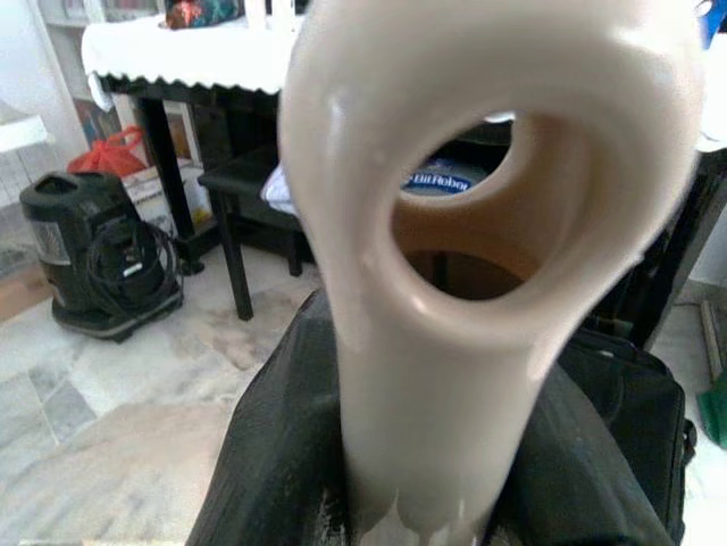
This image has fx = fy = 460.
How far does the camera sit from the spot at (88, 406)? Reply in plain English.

The depth of the spot at (88, 406) is 1.033 metres.

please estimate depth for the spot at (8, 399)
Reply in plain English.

Relative to the camera, the spot at (8, 399) sits at a depth of 1.053 metres.

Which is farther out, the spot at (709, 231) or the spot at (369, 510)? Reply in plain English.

Comparing the spot at (709, 231) with the spot at (369, 510), the object at greater depth is the spot at (709, 231).

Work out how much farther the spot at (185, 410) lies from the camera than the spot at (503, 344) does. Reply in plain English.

The depth of the spot at (185, 410) exceeds that of the spot at (503, 344) by 0.970 metres.

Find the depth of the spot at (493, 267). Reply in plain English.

The depth of the spot at (493, 267) is 0.069 metres.

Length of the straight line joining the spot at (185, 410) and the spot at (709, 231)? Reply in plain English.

As the crow flies, the spot at (185, 410) to the spot at (709, 231) is 1.101 metres.

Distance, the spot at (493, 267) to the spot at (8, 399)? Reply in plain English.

The distance separating the spot at (493, 267) and the spot at (8, 399) is roughly 1.334 metres.

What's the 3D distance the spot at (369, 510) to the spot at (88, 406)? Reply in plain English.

As the crow flies, the spot at (369, 510) to the spot at (88, 406) is 1.194 metres.

